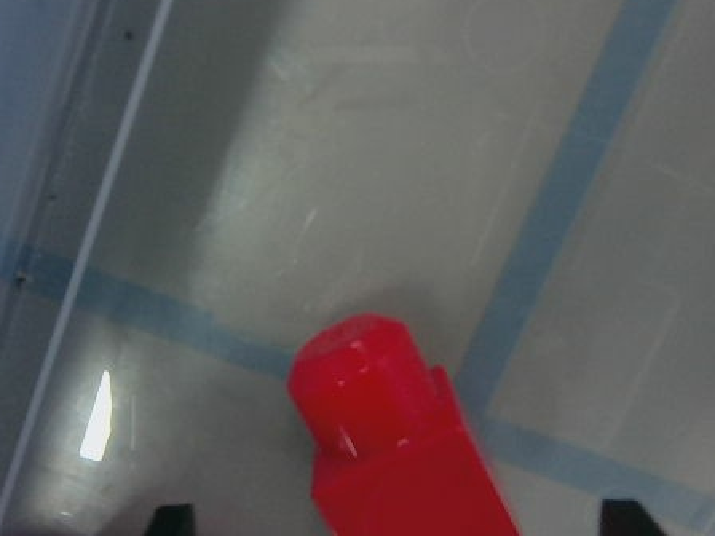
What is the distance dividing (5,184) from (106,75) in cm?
3.0

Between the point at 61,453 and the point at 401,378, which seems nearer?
the point at 401,378

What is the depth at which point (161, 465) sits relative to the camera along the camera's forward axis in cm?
17.2

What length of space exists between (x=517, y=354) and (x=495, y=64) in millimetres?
63

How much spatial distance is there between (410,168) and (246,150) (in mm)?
35

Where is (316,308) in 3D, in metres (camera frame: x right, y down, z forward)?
(-0.009, 0.009, 0.163)

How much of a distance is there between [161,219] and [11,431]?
2.44 inches

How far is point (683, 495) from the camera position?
0.18 metres

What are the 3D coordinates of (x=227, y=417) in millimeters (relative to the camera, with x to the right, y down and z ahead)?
(-30, 34, 169)

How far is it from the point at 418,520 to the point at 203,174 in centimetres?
8.1

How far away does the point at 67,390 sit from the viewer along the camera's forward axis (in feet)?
0.55

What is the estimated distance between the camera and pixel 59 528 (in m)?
0.17

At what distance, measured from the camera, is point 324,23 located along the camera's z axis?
0.487 feet

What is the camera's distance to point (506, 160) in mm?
156

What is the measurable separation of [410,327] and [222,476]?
0.06m

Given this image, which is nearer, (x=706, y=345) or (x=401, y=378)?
(x=401, y=378)

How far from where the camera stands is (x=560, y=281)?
0.535ft

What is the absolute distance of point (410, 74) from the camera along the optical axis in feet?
0.50

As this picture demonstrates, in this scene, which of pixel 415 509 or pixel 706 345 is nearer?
pixel 415 509

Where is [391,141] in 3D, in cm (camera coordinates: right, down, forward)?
(0.7, -2.7, 15.4)

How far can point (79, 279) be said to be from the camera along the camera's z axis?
160mm
